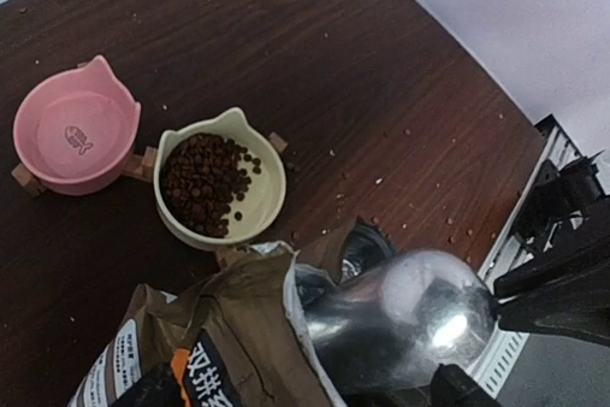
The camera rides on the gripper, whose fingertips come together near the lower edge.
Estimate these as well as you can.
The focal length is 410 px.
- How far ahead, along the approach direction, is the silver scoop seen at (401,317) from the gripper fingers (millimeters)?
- 46 millimeters
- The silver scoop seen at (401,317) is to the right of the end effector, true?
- yes
